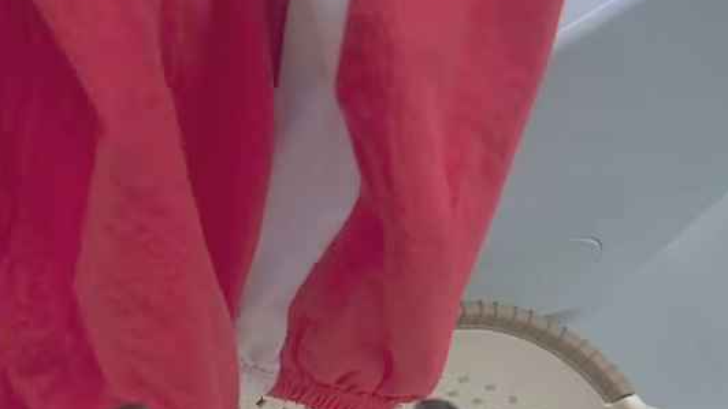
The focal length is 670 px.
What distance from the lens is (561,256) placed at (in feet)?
1.085

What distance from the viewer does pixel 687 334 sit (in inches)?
18.56

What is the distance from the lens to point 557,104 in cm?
21.0

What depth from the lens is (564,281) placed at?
1.209 feet

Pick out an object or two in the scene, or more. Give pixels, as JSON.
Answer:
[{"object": "clothes", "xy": [15, 167]}]

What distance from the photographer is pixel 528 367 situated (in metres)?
0.257

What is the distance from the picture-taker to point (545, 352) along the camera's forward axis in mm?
251

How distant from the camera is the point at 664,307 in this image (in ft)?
1.579
